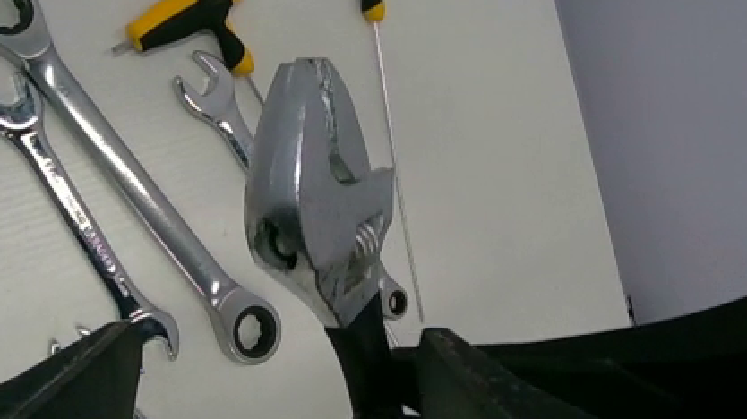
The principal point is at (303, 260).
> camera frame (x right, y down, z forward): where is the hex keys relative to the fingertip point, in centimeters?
-5.3, -14.5, 20.5
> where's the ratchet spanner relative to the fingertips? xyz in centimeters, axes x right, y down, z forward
-8.2, -6.5, 19.1
